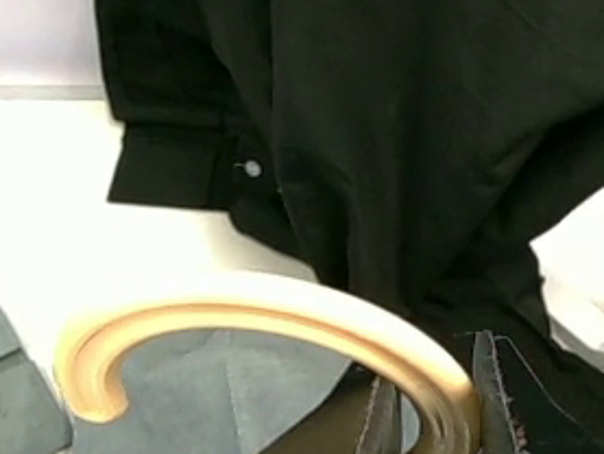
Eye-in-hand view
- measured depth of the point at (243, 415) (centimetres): 40.1
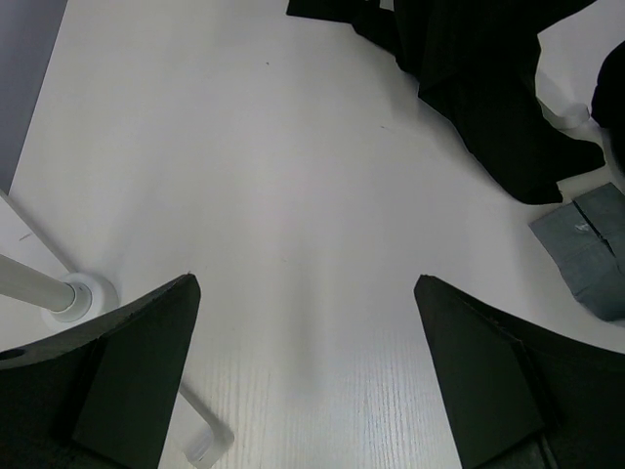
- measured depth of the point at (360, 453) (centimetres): 32.6
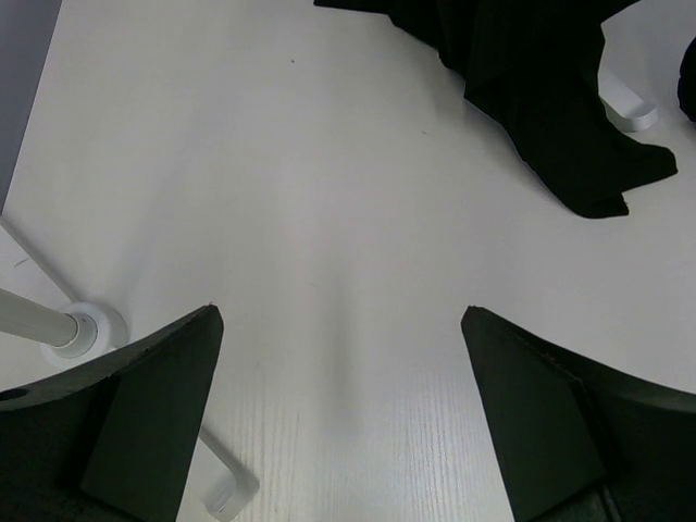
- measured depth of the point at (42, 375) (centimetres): 34.8
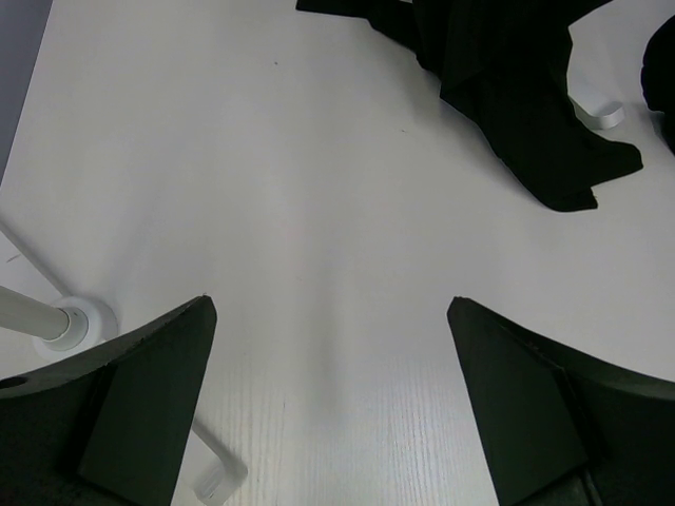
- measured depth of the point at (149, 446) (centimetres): 9.8
